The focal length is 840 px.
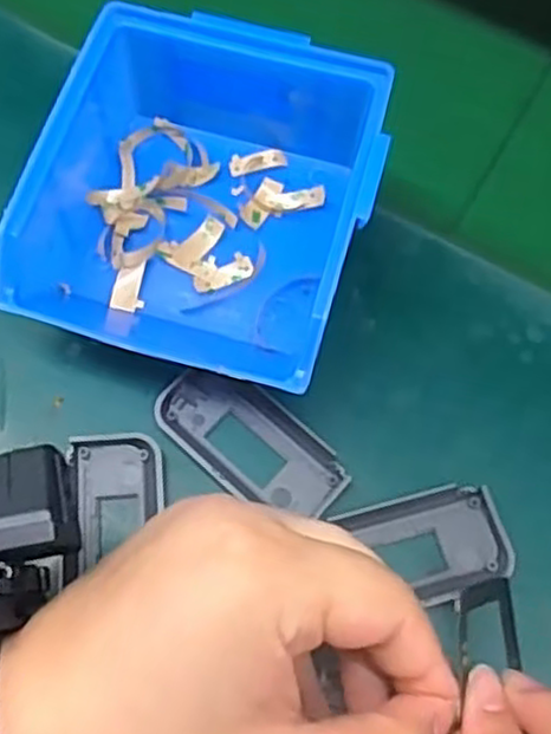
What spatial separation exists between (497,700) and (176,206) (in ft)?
0.731

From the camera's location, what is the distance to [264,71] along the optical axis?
1.115ft

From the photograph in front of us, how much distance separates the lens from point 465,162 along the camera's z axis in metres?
0.407

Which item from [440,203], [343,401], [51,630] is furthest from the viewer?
[440,203]

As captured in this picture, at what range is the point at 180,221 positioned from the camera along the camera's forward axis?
0.356 meters

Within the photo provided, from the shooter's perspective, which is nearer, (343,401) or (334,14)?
(343,401)

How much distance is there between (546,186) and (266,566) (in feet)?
0.910

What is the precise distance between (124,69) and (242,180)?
0.070 meters

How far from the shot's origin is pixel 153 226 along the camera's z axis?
1.167ft

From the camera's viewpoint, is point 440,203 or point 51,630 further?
point 440,203

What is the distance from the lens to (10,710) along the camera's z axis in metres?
0.205

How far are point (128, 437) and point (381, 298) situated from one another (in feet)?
0.397

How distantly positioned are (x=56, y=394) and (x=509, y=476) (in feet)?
0.590

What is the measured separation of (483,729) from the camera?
22.5cm

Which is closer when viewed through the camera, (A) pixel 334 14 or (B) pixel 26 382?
(B) pixel 26 382

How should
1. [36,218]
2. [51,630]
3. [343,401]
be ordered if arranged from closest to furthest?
[51,630]
[36,218]
[343,401]

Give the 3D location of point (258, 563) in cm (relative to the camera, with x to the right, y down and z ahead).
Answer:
(-0.4, 4.6, 20.2)

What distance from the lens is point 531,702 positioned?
8.87 inches

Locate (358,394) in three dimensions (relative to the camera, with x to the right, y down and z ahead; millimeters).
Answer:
(33, 11, 342)

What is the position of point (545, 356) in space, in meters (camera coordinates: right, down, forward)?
(0.110, -0.005, 0.351)

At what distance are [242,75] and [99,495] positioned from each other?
0.592ft

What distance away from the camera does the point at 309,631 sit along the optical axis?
20.5cm

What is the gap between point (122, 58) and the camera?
0.339 metres
